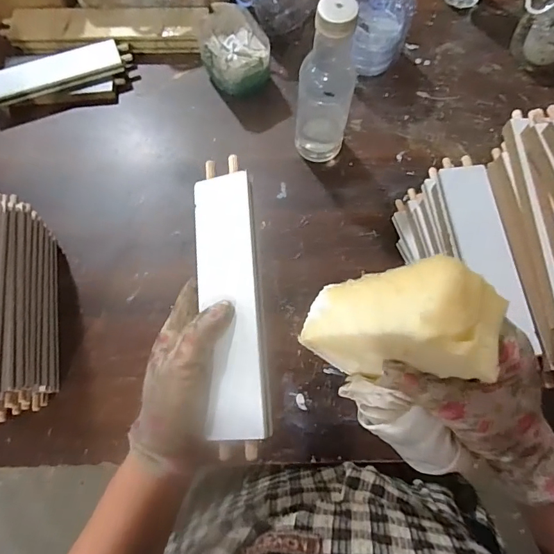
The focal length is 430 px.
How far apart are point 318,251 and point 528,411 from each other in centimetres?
33.2

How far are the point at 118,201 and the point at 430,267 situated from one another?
1.524 ft

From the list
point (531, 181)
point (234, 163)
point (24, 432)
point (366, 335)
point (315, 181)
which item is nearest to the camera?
point (366, 335)

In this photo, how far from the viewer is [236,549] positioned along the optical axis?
0.912ft

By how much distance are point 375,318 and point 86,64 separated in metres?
0.587

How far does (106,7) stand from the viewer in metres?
0.628

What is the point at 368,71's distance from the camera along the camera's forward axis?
618mm

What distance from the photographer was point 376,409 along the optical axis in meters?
0.273

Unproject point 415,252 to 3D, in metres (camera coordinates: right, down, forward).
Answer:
(0.166, -0.029, 0.518)

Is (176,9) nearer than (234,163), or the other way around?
(234,163)

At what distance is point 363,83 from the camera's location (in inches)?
24.91

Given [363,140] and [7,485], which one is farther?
[7,485]

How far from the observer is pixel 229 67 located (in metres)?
0.564

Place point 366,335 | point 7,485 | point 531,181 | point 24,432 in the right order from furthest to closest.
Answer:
point 7,485, point 24,432, point 531,181, point 366,335

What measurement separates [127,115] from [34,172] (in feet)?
0.491

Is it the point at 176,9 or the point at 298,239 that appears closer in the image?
the point at 298,239

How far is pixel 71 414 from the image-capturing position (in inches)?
19.21

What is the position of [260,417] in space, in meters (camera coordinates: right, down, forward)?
(-0.011, 0.094, 0.290)

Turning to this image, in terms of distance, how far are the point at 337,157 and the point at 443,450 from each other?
0.429m

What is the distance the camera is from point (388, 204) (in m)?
0.564

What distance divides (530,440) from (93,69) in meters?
0.662

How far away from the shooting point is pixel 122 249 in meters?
0.546

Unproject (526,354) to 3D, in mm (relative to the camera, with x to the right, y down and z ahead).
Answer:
(140, 44, 243)
